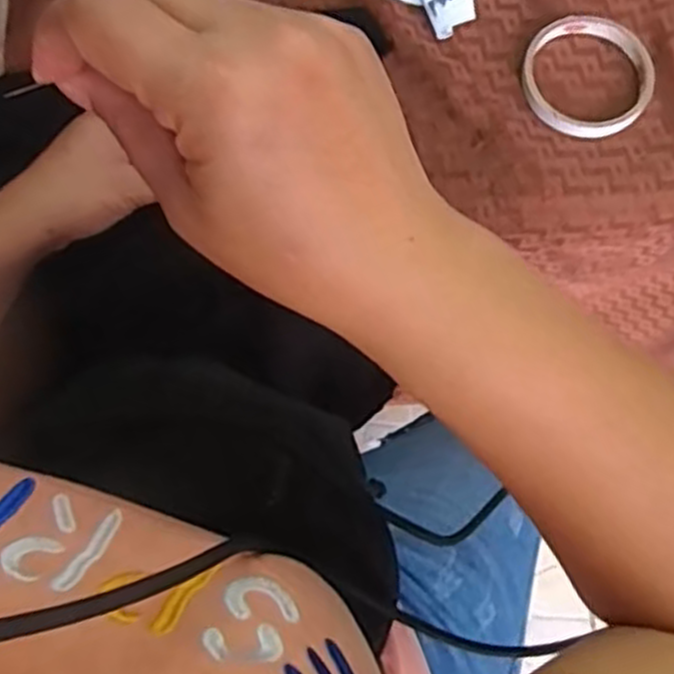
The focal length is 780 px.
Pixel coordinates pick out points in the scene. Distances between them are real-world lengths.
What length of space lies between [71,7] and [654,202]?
40.9 cm

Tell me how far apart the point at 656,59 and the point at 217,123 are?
43.6 cm

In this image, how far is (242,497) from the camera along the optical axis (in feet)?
1.266

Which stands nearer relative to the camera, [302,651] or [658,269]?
[302,651]

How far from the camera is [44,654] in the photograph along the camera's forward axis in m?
0.246

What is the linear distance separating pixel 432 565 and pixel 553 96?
328mm

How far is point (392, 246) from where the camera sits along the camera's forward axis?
0.209 metres

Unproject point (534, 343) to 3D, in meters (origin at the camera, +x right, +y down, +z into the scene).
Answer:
(0.056, 0.002, 0.220)

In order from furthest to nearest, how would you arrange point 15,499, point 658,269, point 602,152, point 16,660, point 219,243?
point 658,269, point 602,152, point 15,499, point 16,660, point 219,243

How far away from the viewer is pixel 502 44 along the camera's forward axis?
521 mm

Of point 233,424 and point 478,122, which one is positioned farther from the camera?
point 478,122

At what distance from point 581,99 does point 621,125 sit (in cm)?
3.3

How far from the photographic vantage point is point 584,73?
516 mm

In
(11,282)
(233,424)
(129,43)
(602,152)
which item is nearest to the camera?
(129,43)

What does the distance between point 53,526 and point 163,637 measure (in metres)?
0.068

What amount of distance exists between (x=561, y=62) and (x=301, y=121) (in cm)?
38.9

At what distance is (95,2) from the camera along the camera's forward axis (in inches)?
7.28

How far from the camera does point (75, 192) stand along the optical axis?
423mm

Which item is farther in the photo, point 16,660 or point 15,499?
point 15,499

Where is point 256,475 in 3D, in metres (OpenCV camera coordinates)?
(-0.040, 0.068, 0.386)

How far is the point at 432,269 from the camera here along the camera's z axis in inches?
8.39

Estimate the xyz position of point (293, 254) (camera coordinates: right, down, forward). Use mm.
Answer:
(-11, -22, 204)

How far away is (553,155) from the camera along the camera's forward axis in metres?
0.493
